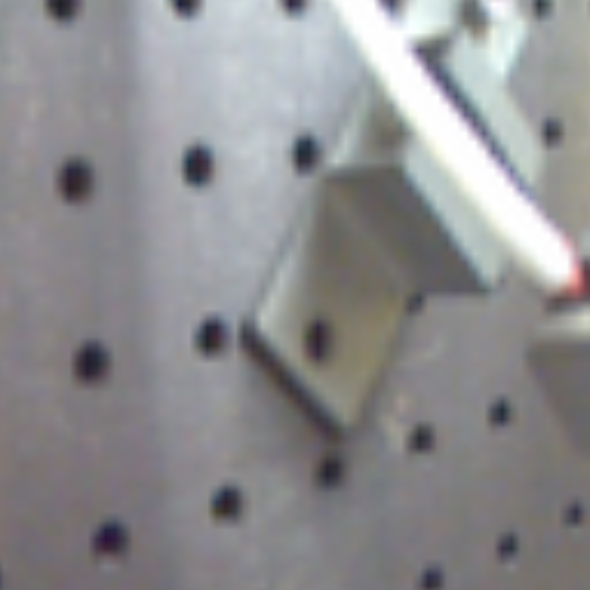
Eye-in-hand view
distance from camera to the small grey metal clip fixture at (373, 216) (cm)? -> 19.3
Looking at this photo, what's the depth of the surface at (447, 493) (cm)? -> 21.7
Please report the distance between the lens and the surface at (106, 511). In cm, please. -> 17.2
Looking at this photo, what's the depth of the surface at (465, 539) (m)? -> 0.220
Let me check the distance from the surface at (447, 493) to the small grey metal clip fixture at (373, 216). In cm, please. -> 5.4
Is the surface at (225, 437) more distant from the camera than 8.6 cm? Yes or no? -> yes
